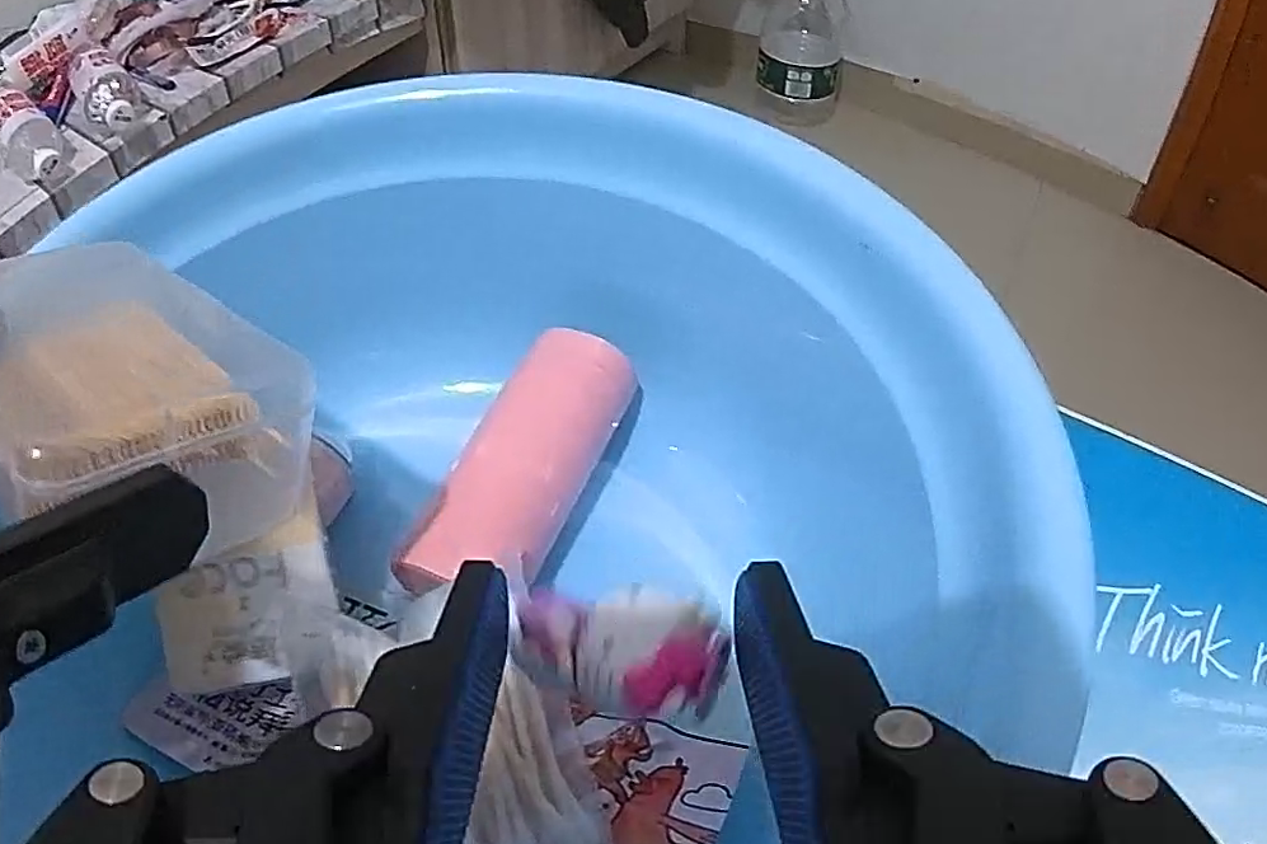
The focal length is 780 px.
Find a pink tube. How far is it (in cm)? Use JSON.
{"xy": [535, 449], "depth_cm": 20.7}
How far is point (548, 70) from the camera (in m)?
1.199
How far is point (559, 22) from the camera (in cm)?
114.5
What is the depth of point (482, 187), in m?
0.223
